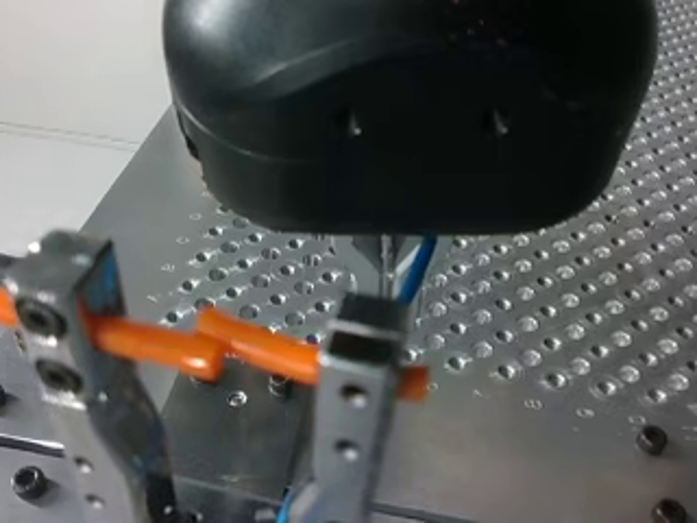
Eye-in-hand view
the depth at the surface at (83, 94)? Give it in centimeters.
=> approximately 154.5 cm
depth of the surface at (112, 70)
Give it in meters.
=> approximately 1.491 m
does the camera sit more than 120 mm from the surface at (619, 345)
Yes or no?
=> yes
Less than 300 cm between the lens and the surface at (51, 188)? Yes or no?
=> yes
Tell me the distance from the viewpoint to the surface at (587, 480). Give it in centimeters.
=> approximately 23.6 cm
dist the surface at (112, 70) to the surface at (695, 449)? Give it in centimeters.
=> approximately 149.2 cm
